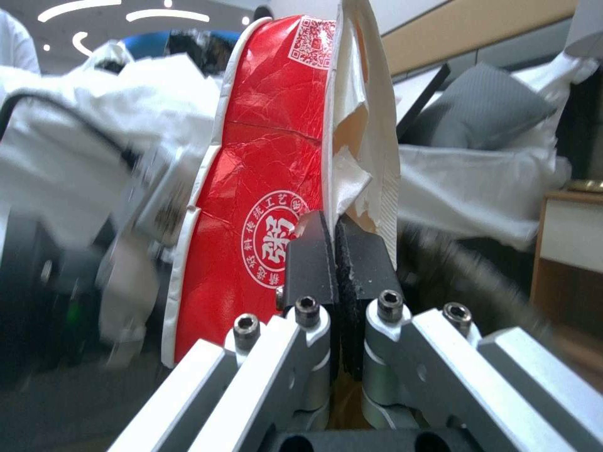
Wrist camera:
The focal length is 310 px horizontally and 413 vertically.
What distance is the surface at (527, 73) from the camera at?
About 1097mm.
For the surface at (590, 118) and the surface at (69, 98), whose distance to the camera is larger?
It would be the surface at (590, 118).
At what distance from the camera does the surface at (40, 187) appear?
409mm, roughly.
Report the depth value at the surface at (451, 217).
Roughly 793mm from the viewpoint.
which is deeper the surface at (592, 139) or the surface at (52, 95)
The surface at (592, 139), it's more distant.
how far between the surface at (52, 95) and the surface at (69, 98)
Straight line: 18mm.
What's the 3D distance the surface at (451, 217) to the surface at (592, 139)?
That's roughly 677mm.
